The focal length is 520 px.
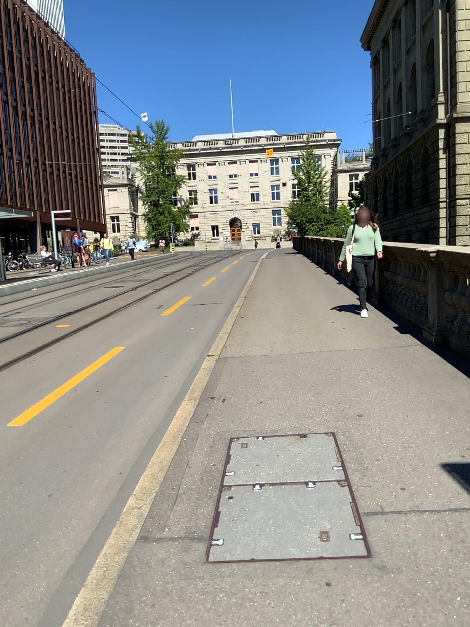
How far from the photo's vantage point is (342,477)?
2.91 meters

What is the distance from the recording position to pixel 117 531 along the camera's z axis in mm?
2592

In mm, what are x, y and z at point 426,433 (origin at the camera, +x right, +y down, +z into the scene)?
(1254, 804, 3439)

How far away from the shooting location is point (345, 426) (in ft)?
12.0

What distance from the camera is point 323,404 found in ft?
13.7

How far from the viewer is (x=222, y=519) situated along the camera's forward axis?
2602 millimetres

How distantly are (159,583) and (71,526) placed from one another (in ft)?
2.93

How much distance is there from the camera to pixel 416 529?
2369 mm

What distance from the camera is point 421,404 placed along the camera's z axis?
159 inches

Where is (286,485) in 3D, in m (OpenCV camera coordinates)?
(0.28, 0.96, 2.89)

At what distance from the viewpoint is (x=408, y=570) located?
6.89 feet

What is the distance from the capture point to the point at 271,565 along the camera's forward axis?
220cm

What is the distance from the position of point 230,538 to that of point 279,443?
110 cm

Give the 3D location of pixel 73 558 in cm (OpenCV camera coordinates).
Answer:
(-78, 119, 251)

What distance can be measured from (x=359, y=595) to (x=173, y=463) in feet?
5.47
